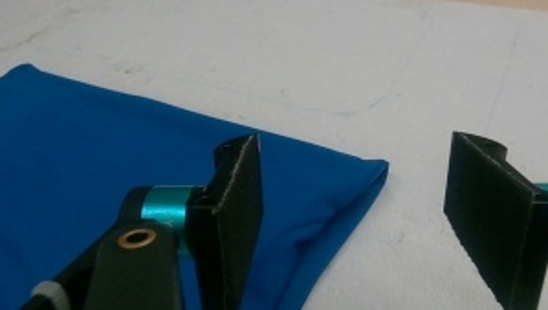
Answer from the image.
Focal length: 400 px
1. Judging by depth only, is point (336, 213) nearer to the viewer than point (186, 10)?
yes
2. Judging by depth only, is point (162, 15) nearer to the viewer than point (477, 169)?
no
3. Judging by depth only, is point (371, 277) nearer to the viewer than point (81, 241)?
yes
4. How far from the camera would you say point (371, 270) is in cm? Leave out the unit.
18
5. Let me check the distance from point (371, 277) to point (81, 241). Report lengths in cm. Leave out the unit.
16
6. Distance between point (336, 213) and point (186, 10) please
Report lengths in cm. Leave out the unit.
35
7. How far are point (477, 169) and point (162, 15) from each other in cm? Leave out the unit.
44
